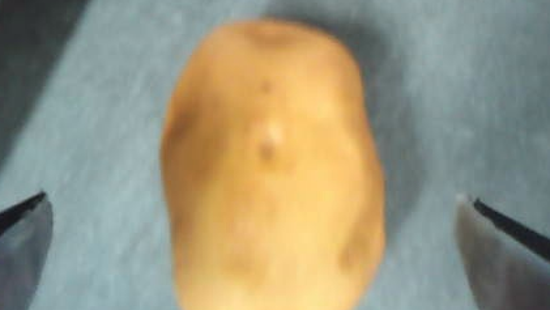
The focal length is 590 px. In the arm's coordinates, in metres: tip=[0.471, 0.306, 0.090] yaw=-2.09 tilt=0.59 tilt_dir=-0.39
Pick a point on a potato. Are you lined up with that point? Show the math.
Potato: at (273, 183)
Going straight down, the gripper lands at: (268, 209)
Gap right in the image ≈ 0.002 m
Gap up in the image ≈ 0.006 m
Image right, in the arm's axes = (cos(yaw), sin(yaw)) = (cos(-2.09), sin(-2.09)) = (-0.496, -0.868)
Image up, in the arm's axes = (-sin(yaw), cos(yaw)) = (0.868, -0.496)
Move = gap right × image right + gap up × image up = 0.002 × (-0.496, -0.868) + 0.006 × (0.868, -0.496) = (0.004, -0.005) m
Goal = tip + move = (0.471, 0.306) + (0.004, -0.005) = (0.475, 0.301) m
Distance to move = √(0.004² + (-0.005)²) = 0.006 m
Lined up (within 0.02 m)? 0.006 < 0.02, so yes
